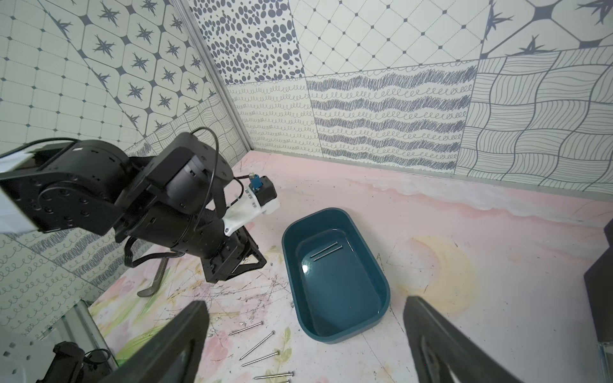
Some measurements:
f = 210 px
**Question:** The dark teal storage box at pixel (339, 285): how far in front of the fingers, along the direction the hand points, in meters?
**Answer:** 0.25

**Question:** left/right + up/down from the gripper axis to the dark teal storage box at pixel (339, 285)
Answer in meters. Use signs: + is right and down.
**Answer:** (0.07, 0.28)

